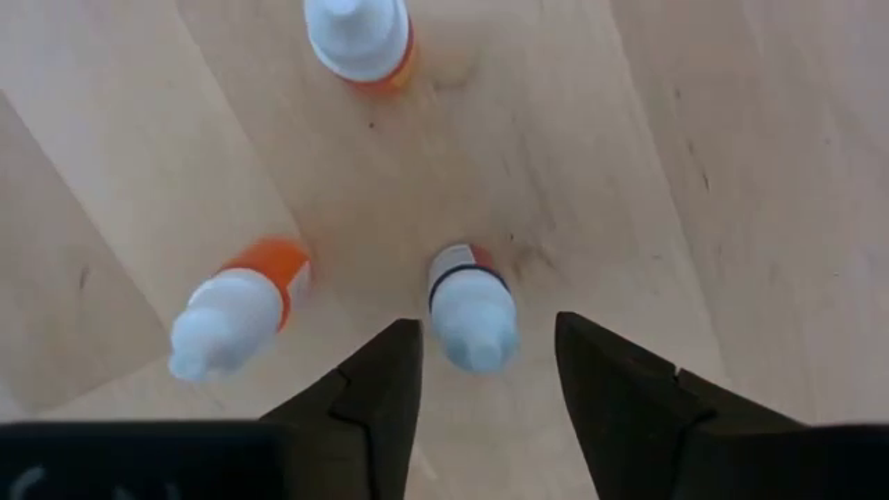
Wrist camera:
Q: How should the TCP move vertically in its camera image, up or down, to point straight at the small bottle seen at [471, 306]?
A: up
